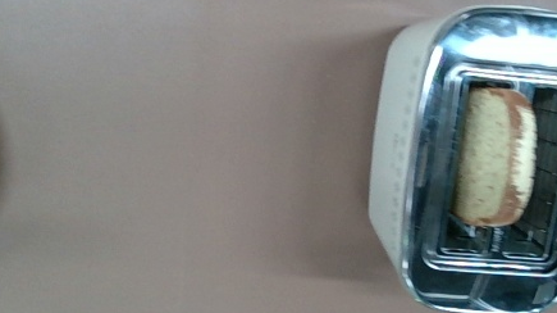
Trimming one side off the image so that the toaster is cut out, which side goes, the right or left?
Right.
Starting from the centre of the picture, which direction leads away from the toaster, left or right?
Left.
